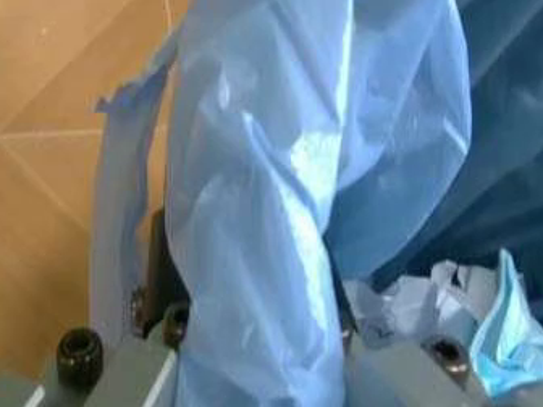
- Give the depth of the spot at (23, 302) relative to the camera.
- Approx. 430 millimetres
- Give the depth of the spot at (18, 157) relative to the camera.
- Approx. 487 millimetres
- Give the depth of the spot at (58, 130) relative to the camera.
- Approx. 514 millimetres
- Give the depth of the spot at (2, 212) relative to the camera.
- Approx. 458 millimetres
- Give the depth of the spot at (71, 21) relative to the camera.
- Approx. 579 millimetres
